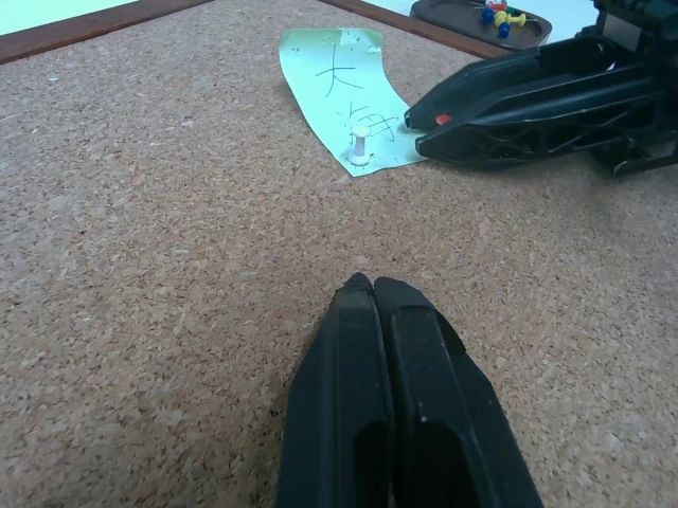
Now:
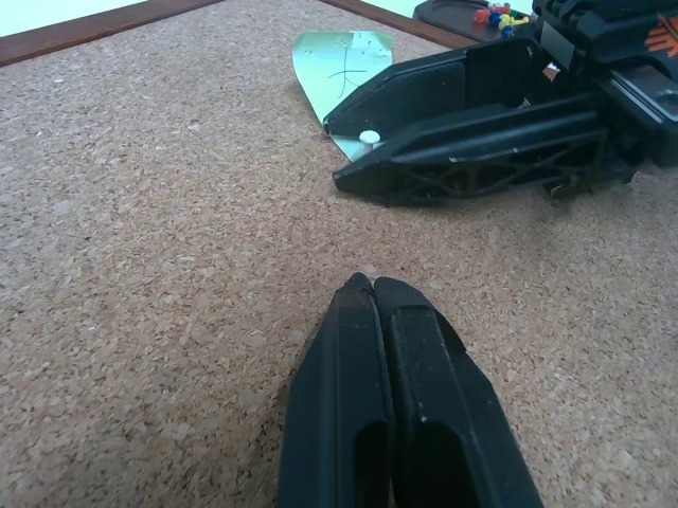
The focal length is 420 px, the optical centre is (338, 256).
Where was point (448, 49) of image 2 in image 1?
[442, 44]
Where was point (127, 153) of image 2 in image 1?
[122, 150]
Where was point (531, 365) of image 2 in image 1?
[520, 352]
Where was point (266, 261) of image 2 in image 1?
[259, 253]
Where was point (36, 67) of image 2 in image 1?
[31, 66]
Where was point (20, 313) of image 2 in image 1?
[16, 305]
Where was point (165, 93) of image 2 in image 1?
[159, 91]
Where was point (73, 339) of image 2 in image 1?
[69, 329]
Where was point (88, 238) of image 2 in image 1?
[83, 232]
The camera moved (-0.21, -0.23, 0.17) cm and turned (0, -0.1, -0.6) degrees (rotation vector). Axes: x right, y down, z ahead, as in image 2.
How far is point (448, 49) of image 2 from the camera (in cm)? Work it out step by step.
In image 1: (442, 44)
Lens distortion: small
With the camera's turn undone = (442, 44) rotated by (0, 0.1, 0.6) degrees = (445, 45)
Disparity in y = 45 - 49 = -4 px, too small to triangulate
Estimated depth ≈ 23.5 cm
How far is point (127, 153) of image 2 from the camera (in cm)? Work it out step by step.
In image 1: (122, 150)
Lens distortion: small
With the camera's turn undone = (122, 150) rotated by (0, 0.1, 0.6) degrees = (124, 148)
Disparity in y = 148 - 153 = -5 px, too small to triangulate
Estimated depth ≈ 13.2 cm
